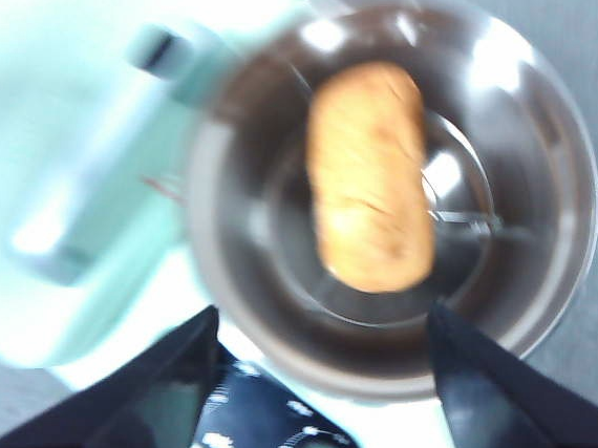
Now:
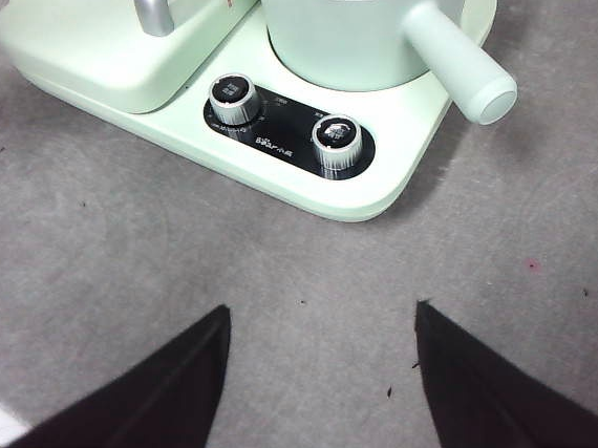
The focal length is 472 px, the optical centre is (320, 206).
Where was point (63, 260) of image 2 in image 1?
out of view
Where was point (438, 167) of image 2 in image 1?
hidden
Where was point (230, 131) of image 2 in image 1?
hidden
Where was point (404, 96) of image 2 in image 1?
hidden
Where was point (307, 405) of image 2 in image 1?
out of view
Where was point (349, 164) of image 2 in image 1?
out of view
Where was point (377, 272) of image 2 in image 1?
out of view
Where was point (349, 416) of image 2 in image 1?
out of view
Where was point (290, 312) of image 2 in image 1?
out of view
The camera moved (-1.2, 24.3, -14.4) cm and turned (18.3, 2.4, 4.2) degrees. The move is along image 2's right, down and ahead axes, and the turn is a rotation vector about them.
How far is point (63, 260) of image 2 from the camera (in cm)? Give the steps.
Match in image 1: out of view, so can't triangulate
Depth by eye ≈ 36.3 cm
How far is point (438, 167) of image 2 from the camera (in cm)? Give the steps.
Match in image 1: hidden, so can't triangulate
Depth by eye ≈ 37.8 cm
